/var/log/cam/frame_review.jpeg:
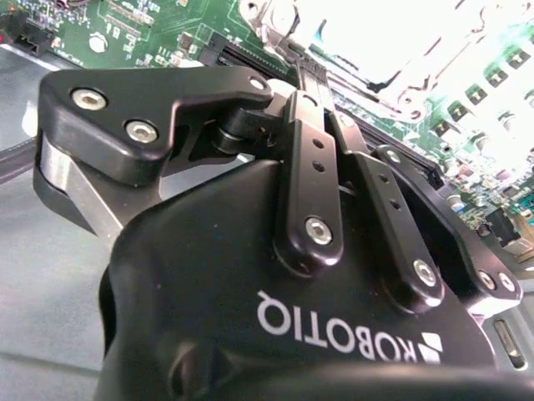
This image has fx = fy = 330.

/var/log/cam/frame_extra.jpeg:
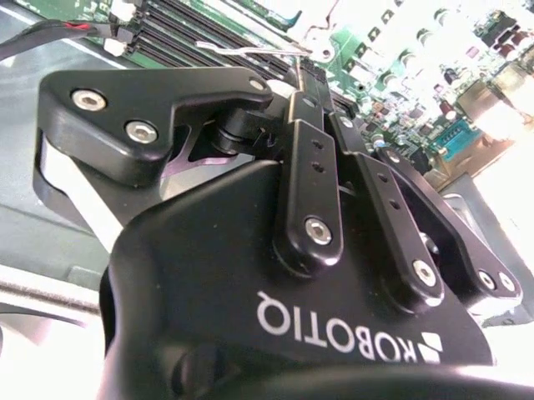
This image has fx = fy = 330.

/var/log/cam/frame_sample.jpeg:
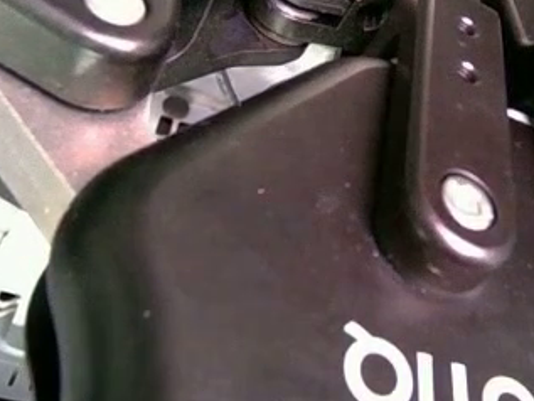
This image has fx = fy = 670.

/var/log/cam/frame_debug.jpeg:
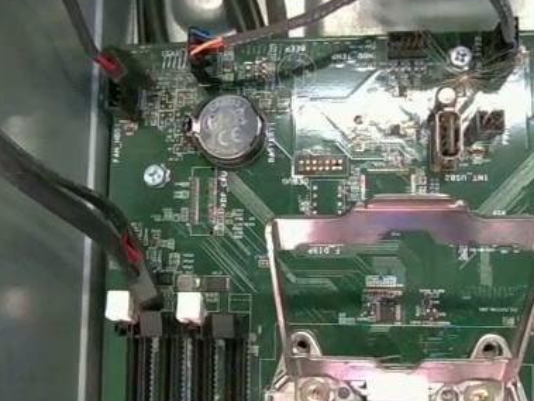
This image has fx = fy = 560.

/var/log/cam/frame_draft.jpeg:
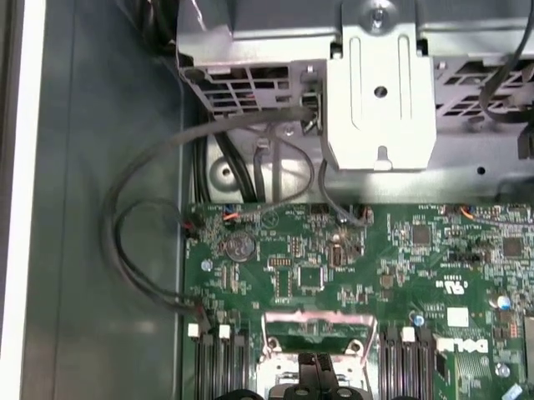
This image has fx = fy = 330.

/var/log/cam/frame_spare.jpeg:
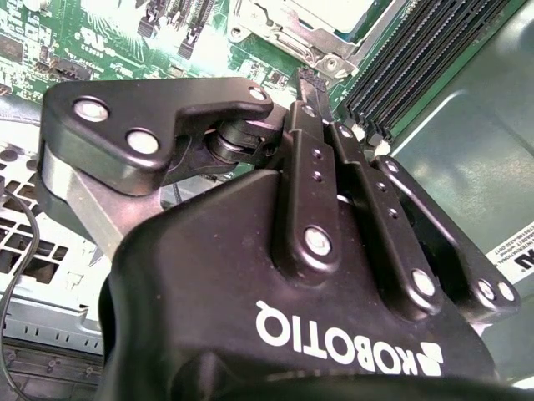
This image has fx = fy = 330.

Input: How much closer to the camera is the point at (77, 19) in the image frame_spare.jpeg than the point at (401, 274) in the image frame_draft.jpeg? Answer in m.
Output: 0.054m.
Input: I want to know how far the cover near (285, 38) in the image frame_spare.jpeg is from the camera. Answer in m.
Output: Around 0.168m.
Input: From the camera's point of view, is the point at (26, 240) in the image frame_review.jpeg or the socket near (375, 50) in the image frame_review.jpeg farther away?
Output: The socket near (375, 50) in the image frame_review.jpeg.
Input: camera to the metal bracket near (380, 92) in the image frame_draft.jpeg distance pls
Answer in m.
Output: Around 0.153m.
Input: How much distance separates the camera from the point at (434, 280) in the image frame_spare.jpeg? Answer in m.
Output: Around 0.072m.
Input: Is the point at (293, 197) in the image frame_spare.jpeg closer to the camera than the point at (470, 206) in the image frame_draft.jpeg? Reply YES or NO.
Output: YES.
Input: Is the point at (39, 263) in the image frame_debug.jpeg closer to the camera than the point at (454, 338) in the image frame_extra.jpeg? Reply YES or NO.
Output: NO.
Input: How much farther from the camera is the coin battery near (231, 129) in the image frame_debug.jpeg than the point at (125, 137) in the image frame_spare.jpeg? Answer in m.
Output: 0.105m.
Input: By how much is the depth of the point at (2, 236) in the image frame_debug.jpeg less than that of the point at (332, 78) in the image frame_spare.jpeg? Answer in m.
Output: 0.049m.
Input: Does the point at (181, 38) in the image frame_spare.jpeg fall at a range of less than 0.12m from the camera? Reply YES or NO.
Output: NO.
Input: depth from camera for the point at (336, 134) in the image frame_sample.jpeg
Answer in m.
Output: Around 0.072m.
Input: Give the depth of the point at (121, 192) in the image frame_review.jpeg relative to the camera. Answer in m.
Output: Around 0.071m.
